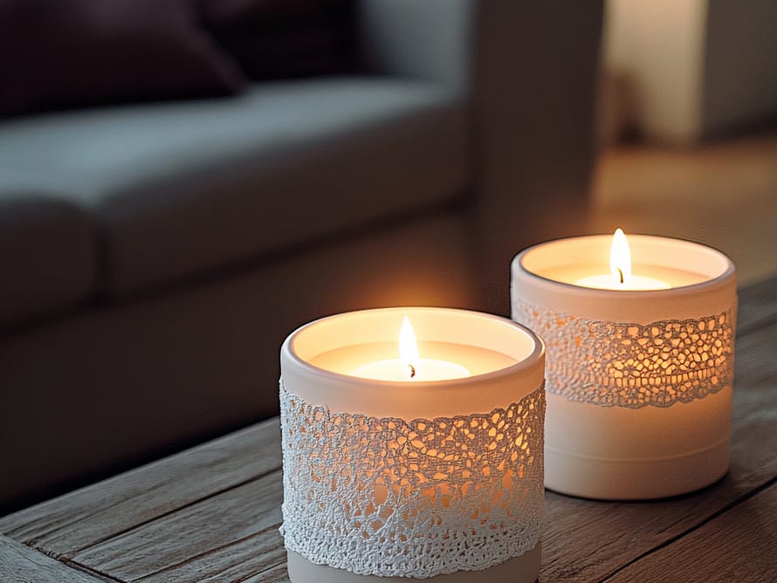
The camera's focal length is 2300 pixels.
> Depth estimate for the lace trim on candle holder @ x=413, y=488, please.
Its depth is about 75.1cm.
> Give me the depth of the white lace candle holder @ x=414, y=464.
About 75.0cm from the camera.
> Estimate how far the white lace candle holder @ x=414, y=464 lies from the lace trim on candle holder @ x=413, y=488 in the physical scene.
My estimate is 0.8cm.
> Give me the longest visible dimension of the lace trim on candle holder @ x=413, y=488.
That's around 8.4cm.
